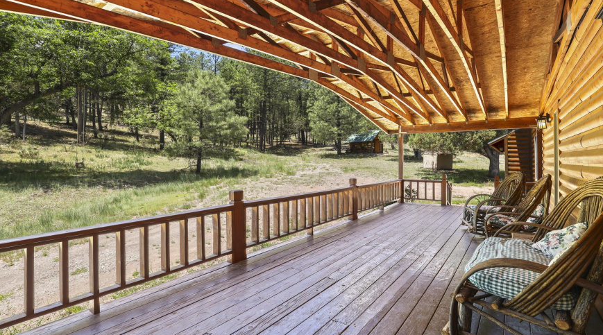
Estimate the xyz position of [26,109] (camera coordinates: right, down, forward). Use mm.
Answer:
(-13822, -2895, 14610)

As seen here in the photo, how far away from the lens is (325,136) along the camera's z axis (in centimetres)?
2716

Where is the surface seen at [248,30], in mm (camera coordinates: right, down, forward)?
(-649, -1682, 3580)

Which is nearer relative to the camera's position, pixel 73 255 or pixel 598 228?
pixel 598 228

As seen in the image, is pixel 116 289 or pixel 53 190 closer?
pixel 116 289

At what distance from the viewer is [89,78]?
14686 mm

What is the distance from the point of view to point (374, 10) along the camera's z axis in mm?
2696

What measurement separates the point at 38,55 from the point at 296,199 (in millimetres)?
15889

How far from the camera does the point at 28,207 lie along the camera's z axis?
10.4 metres

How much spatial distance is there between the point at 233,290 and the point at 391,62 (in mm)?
3427

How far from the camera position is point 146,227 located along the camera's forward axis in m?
2.80

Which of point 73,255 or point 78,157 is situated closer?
point 73,255

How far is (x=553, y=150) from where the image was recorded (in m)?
4.63

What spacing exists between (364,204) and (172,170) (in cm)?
1330

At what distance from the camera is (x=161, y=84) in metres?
20.3

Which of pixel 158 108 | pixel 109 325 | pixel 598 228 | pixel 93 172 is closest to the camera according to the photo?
pixel 598 228

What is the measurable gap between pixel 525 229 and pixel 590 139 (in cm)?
152

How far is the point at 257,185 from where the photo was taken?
15.1 metres

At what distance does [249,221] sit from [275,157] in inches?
572

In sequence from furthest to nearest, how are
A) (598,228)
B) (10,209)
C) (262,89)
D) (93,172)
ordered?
(262,89) → (93,172) → (10,209) → (598,228)

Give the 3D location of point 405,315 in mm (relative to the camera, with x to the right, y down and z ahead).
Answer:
(869, 1233, 2444)

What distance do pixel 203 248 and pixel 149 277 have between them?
2.07ft

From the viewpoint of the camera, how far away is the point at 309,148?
32056mm
